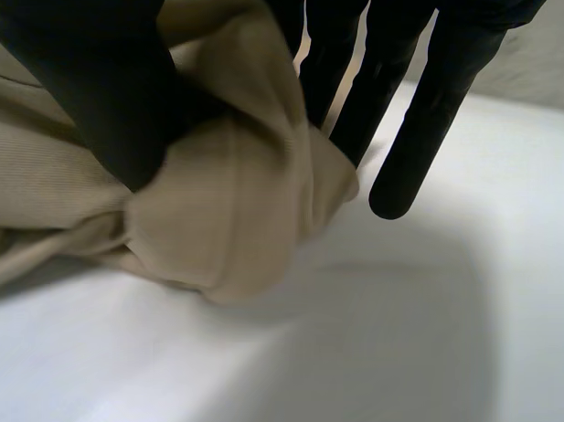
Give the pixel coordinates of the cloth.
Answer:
(221, 194)

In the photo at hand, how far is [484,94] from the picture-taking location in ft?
1.713

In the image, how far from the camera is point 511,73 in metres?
0.496

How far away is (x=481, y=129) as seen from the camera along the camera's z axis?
0.324 meters

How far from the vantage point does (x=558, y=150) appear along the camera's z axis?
28.9cm

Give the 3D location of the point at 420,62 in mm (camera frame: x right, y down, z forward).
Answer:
(214, -229, 550)

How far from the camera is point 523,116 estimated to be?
40.3 cm

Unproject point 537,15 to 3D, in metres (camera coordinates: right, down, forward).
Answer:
(0.329, -0.252, 0.459)

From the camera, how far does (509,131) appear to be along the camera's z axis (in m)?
0.334

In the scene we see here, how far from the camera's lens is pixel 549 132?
34.4cm

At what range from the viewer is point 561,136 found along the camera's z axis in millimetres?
333
